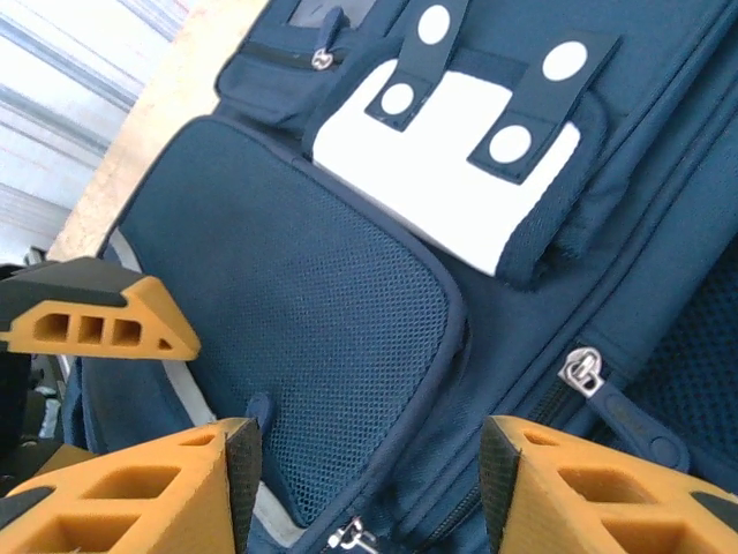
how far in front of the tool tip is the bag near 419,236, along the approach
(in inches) 3.6 inches
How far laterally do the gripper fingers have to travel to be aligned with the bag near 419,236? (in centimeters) Right by 1.8 centimeters
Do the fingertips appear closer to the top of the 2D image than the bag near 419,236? No
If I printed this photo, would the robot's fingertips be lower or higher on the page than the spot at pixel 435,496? Higher
